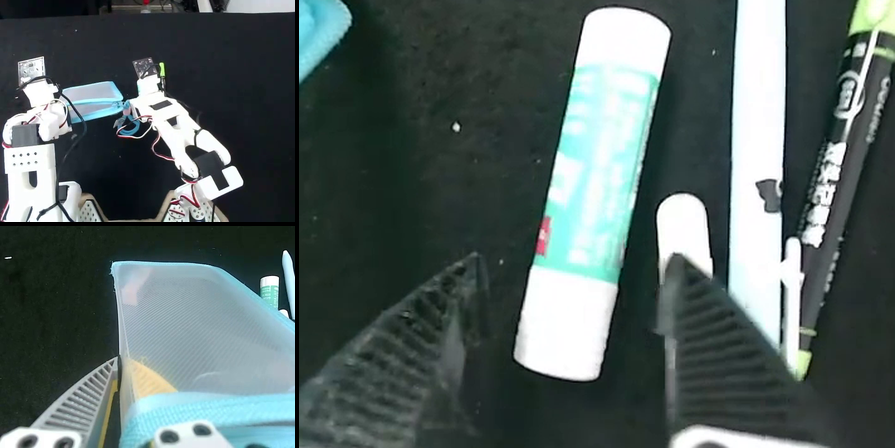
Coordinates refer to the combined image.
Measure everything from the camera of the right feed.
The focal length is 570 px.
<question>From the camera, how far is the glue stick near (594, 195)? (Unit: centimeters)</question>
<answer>13.1</answer>
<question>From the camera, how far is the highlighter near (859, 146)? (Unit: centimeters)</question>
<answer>13.4</answer>
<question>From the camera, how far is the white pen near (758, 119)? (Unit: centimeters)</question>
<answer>13.6</answer>
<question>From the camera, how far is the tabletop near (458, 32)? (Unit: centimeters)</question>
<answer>15.5</answer>
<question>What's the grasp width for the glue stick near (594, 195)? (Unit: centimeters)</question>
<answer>2.1</answer>
